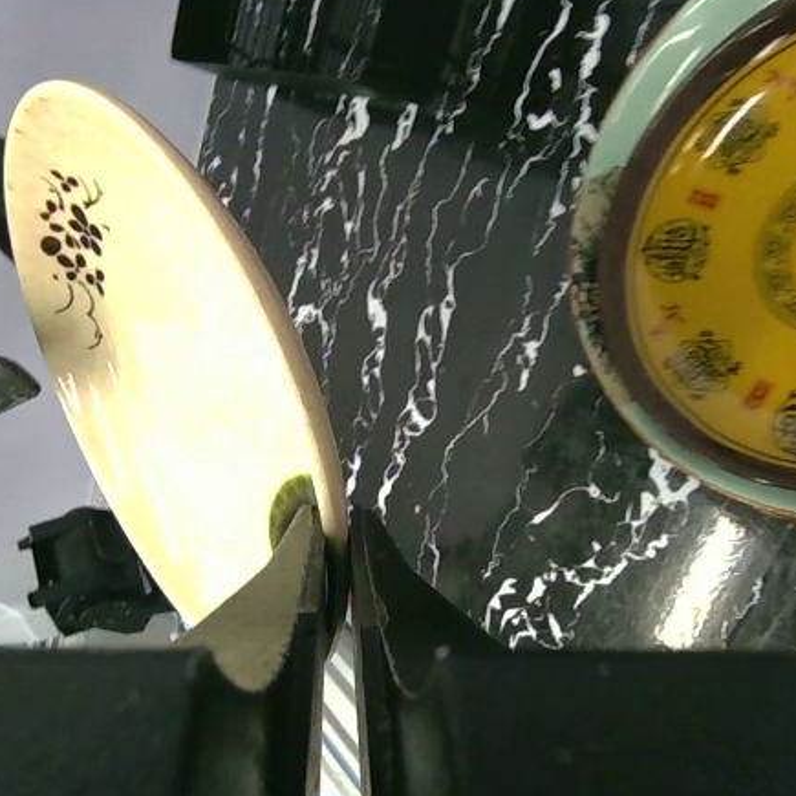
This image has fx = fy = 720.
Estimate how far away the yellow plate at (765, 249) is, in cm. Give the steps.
Real span ≈ 14.7 cm
Edges: (763, 21), (763, 480)
Span in pixels = 480 - 21 = 459 px
Distance = focal length · real span / span in pixels = 720 · 14.7 / 459 = 23.1 cm
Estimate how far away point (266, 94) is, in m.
0.584
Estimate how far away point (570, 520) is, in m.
0.345
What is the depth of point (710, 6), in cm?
25.2
